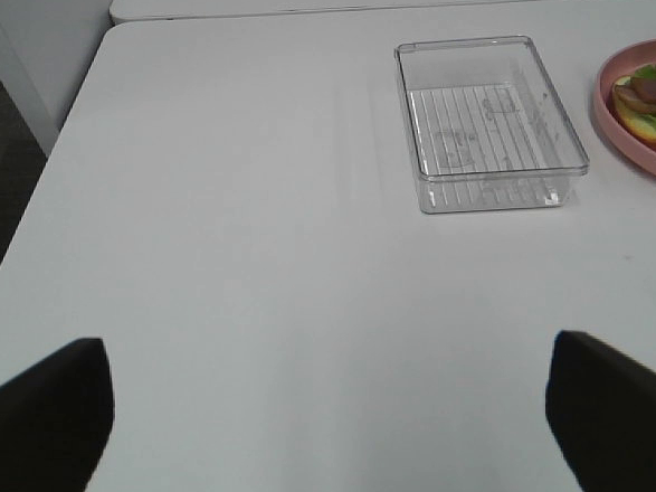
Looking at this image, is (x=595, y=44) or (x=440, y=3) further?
(x=440, y=3)

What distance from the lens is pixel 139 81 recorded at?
0.606 meters

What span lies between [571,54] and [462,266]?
0.324 m

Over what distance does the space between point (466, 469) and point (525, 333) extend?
10.8 cm

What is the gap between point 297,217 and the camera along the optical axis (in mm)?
473

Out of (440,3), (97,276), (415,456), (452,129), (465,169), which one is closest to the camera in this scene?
(415,456)

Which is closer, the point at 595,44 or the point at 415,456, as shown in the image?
the point at 415,456

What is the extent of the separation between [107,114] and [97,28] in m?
0.174

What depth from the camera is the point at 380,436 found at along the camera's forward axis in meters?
0.355

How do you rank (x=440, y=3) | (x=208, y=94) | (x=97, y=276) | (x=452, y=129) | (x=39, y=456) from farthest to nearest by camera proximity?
(x=440, y=3), (x=208, y=94), (x=452, y=129), (x=97, y=276), (x=39, y=456)

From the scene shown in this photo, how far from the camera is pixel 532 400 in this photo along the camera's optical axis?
0.365 m

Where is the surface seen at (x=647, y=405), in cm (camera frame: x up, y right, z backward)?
(-2.5, 5.1, -9.0)

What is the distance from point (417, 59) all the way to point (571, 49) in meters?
0.191

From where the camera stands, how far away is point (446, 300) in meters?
0.416

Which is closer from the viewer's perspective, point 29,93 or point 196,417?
point 196,417

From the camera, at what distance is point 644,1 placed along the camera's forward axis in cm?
66.0

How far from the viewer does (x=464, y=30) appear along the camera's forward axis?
641 mm

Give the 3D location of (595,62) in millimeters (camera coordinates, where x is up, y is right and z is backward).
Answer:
(197, 287, -591)

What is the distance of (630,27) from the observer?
0.628 m

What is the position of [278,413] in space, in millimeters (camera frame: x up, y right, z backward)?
(-109, -32, -367)

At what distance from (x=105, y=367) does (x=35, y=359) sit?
328 mm

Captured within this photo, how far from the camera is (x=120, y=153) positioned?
0.534 m

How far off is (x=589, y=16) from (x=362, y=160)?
360 mm
